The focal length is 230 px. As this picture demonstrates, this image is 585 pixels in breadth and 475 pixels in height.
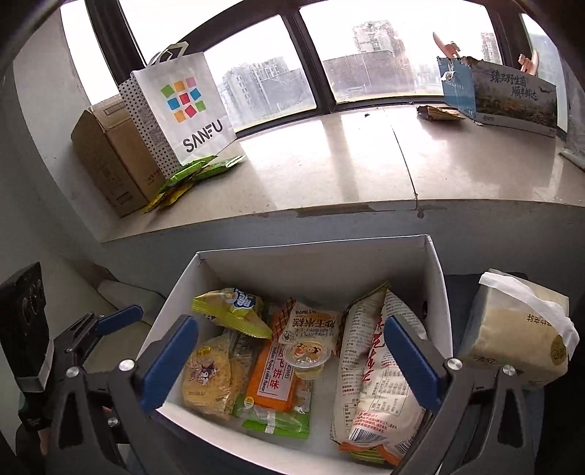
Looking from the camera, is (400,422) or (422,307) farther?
(422,307)

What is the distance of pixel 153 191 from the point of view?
0.592m

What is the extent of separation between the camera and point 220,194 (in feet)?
1.298

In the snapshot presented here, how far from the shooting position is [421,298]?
223mm

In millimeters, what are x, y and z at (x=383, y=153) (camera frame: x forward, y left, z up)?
(305, -149, 156)

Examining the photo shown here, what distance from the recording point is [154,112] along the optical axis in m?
0.457

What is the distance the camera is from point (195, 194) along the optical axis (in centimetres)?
45.5

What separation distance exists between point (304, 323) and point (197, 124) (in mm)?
696

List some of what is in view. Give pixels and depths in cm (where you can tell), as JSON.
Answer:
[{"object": "yellow chip bag", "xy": [230, 307], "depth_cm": 26.3}, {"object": "round yellow cracker pack", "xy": [208, 376], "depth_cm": 22.0}, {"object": "jelly cup", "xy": [307, 360], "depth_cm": 21.0}, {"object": "orange flying-cake pack", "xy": [272, 380], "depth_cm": 22.3}, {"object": "open white box", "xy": [314, 249], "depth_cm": 23.2}, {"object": "tissue pack", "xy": [512, 336]}]

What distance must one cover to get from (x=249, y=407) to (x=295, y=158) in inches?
15.91

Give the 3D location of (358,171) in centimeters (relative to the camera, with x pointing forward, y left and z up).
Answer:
(28.5, -9.6, 11.1)

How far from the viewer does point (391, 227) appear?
241mm

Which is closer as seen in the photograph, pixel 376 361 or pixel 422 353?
pixel 422 353

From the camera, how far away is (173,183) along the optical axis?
0.447m

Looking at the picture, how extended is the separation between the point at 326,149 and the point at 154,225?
1.281 feet

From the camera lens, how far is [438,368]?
0.063 metres

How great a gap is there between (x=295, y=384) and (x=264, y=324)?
84 millimetres

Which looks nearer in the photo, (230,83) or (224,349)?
(224,349)
